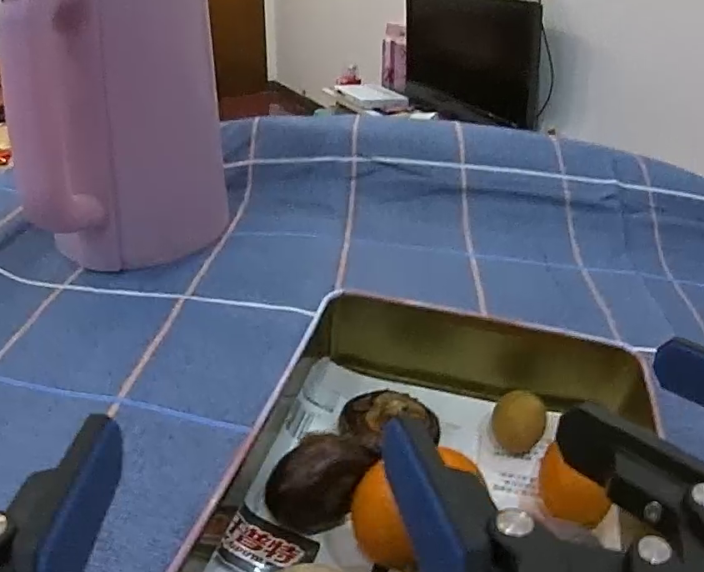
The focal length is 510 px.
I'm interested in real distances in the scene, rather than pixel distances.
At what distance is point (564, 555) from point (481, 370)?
171 millimetres

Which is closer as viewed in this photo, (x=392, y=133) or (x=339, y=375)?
(x=339, y=375)

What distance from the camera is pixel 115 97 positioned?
0.265 metres

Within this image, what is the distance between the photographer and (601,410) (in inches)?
4.65

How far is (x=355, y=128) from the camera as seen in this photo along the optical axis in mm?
423

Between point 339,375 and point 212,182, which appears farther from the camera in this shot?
point 212,182

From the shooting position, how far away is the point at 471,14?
163.5 cm

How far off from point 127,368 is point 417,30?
82.08 inches

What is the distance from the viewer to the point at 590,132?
148.8cm

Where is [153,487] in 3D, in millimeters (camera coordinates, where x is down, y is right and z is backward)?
(81, -76, -180)

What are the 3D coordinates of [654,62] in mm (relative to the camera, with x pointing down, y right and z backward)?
(-621, 900, -1173)

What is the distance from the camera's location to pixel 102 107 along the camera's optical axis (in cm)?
26.2

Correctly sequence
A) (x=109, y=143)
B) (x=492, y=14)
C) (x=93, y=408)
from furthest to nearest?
(x=492, y=14) > (x=109, y=143) > (x=93, y=408)

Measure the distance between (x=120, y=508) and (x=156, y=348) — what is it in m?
0.100

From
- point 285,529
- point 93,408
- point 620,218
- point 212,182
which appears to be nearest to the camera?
point 285,529

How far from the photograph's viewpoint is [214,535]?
0.140 m

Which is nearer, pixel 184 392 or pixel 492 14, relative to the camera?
pixel 184 392

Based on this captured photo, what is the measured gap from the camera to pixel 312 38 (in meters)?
3.364

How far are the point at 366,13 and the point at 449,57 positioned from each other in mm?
1078

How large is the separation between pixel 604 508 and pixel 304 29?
3.865 m

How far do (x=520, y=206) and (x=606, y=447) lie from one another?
311mm

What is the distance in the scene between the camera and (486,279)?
13.18 inches

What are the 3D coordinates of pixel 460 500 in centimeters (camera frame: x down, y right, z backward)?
(3.6, 2.0, -8.1)
